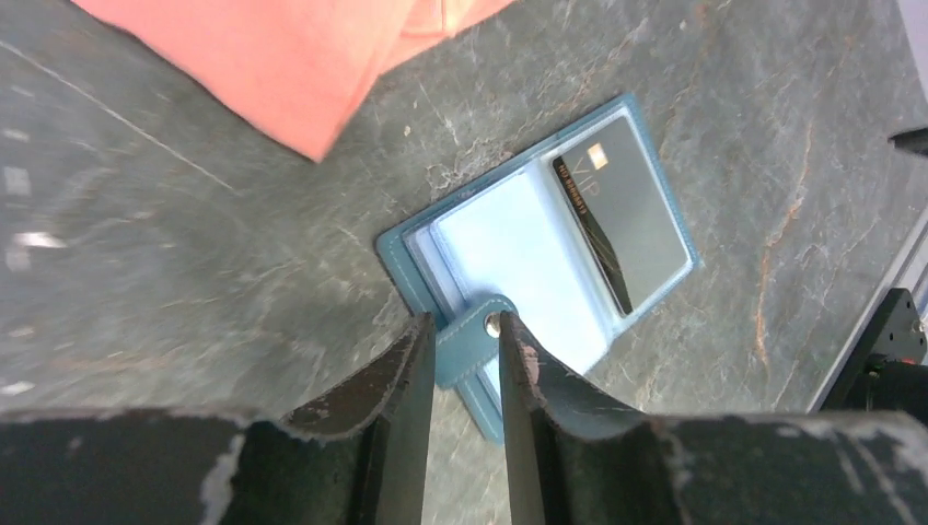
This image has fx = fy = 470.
### So how long's the grey VIP card? (in inches) Leave out the unit.
3.3

### Give me the depth of the card holder. (in inches) Leave out the unit.
8.2

### Not the pixel distance, the real one: how far is the grey VIP card at 604,172 from the card holder at 555,241? (in inches) Leave out the unit.
1.8

